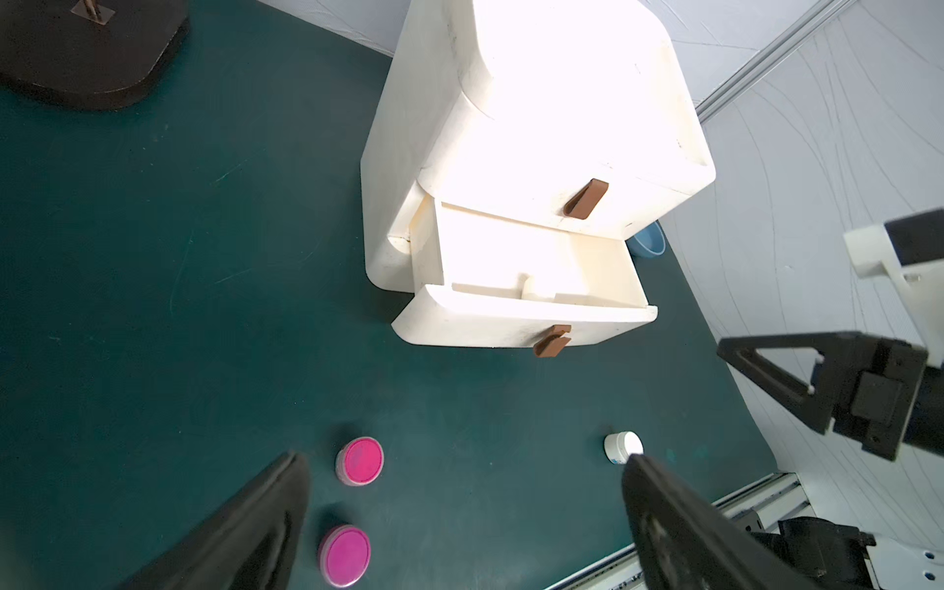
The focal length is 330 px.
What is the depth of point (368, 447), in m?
0.267
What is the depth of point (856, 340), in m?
0.218
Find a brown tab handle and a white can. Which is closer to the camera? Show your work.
Brown tab handle: pixel (578, 207), depth ≈ 28.3 cm
White can: pixel (617, 451), depth ≈ 41.3 cm
Comparison: 28.3 < 41.3
Closer to the camera: brown tab handle
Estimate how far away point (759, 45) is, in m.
0.669
